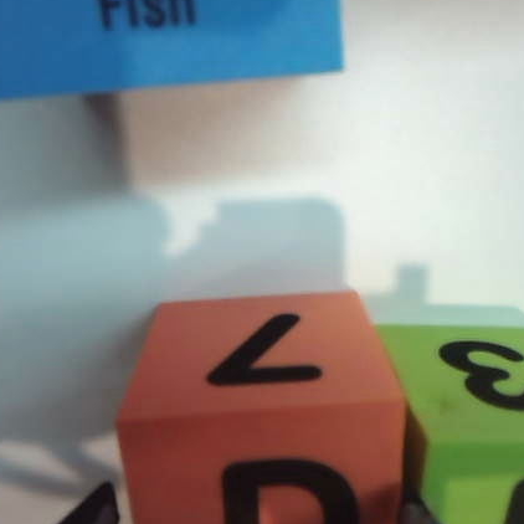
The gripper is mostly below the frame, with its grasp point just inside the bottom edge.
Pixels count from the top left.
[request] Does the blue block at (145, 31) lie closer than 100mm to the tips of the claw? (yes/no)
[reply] yes
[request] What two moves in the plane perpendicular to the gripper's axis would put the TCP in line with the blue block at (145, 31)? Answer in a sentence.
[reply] The in-plane displacement from the gripper axis to the blue block at (145, 31) amounts to 12mm to the left and 72mm up.
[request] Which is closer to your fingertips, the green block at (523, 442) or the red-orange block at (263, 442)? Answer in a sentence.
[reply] Of the green block at (523, 442) and the red-orange block at (263, 442), the one closer to the gripper's fingertips is the red-orange block.
